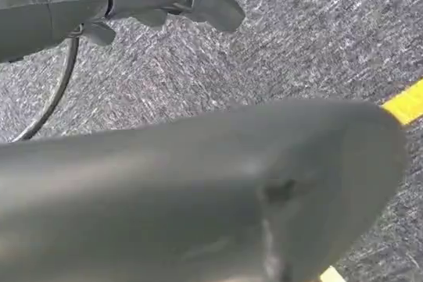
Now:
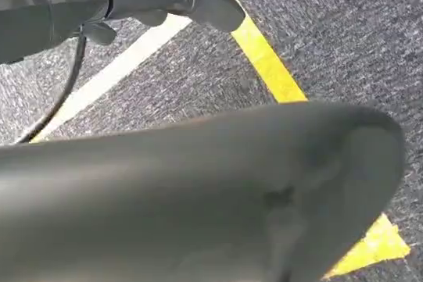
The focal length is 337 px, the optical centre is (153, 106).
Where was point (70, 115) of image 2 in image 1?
hidden
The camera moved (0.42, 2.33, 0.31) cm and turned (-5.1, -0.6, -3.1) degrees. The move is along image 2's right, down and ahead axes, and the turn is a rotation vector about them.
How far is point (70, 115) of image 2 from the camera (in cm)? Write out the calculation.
Match in image 1: hidden, so can't triangulate
Depth by eye ≈ 73.3 cm
